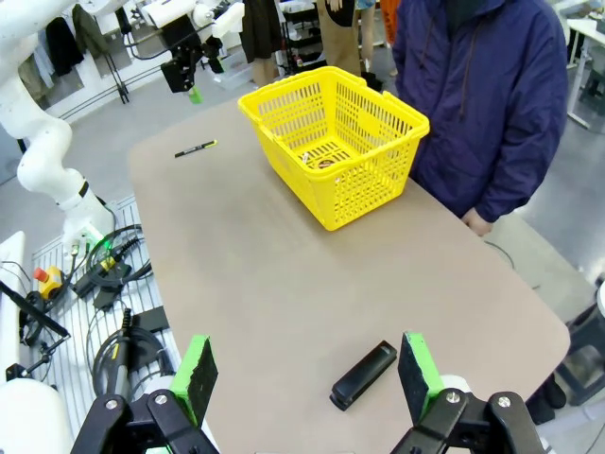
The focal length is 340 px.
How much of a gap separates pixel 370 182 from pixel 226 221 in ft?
1.083

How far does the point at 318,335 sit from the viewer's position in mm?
550

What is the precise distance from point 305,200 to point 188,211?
29.8 cm

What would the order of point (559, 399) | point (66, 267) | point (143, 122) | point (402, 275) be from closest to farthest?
point (402, 275) → point (66, 267) → point (559, 399) → point (143, 122)

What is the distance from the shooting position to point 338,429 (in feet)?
1.461

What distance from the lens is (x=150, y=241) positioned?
29.24 inches

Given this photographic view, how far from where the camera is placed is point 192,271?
0.669 meters

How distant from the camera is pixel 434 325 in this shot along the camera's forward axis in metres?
0.528

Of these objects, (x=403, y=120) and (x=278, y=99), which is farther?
(x=278, y=99)

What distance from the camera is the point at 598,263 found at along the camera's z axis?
1.460 m

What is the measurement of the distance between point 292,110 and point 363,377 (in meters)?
0.610

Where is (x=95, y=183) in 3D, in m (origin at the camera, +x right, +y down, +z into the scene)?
(-1.739, -0.440, 2.509)

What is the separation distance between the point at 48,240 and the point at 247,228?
2387 millimetres

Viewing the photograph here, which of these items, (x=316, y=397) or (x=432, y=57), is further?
(x=432, y=57)

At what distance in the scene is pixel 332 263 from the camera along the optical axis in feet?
2.088

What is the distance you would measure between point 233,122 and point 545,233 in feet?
5.854

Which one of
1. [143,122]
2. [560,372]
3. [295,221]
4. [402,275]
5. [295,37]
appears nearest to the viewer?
[402,275]

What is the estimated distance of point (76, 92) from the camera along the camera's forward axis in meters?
3.299

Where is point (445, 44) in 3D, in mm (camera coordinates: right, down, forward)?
(283, -376, 565)

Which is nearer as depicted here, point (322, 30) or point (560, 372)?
point (560, 372)

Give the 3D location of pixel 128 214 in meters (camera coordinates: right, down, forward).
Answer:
(-0.576, -0.070, 1.035)

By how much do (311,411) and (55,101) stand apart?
4.516 meters

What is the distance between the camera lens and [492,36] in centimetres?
46.9
